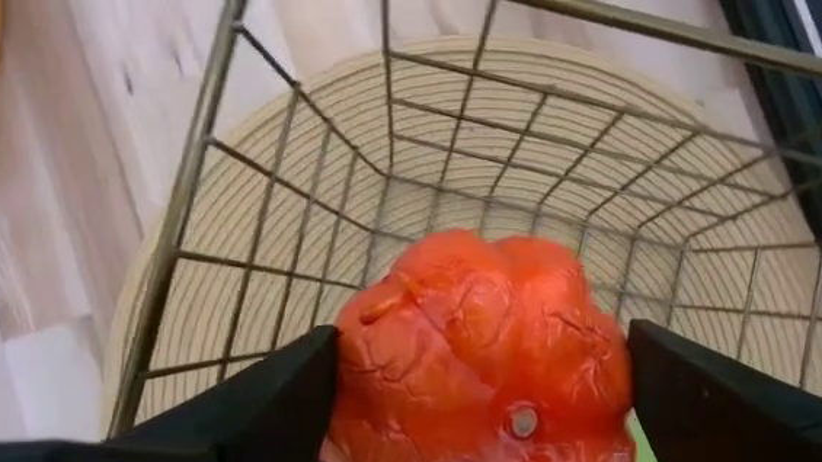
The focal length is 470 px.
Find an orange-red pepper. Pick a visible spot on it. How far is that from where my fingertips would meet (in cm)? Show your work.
Where the fingertips would meet: pixel (474, 343), depth ≈ 10.9 cm
Orange-red pepper: pixel (479, 436), depth ≈ 9.1 cm
Ahead = object depth - fingertip depth = 9.1 - 10.9 = -1.8 cm
Right of the fingertips ≈ -0.1 cm
Down from the fingertips ≈ 1.5 cm
Distance = √(ahead² + right² + down²) = √((-1.8)² + (-0.1)² + 1.5²) = 2.3 cm
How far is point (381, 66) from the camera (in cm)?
24.9
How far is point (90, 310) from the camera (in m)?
0.23
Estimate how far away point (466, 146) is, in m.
0.25
